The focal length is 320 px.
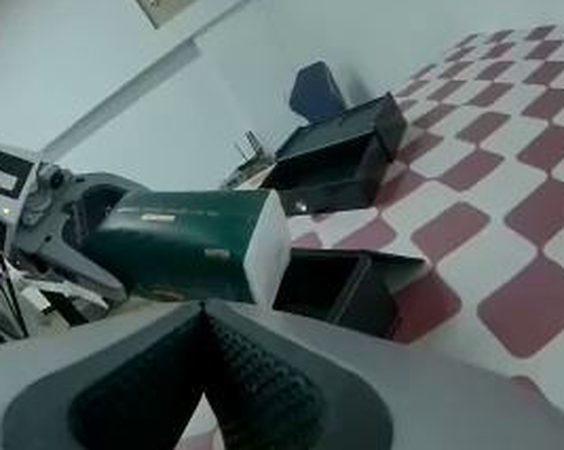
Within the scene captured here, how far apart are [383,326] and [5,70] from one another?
10.075ft

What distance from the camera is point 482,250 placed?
327mm

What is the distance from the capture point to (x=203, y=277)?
224mm

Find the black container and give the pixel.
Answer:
[343,290]

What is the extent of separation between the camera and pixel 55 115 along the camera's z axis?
2060mm

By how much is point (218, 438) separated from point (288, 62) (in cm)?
237.6

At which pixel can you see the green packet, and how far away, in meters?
(176,244), 0.223 meters

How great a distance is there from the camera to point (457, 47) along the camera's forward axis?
79.5cm

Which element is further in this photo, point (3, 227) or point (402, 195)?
point (402, 195)

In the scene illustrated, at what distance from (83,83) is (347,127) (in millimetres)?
2345

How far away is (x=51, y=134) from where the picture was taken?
2.12 m

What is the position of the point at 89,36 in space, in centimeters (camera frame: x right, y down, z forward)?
(-143.8, -139.9, 183.7)

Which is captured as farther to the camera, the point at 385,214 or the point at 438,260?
the point at 385,214

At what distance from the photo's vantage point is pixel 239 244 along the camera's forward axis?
0.692 ft

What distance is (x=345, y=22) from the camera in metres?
1.43

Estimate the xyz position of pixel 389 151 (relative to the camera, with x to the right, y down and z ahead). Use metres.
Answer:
(0.190, -0.122, 0.548)

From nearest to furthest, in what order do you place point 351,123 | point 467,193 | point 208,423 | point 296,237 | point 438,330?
point 438,330 < point 208,423 < point 467,193 < point 296,237 < point 351,123

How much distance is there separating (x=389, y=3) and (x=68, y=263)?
1292mm

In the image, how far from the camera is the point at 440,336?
0.936 ft
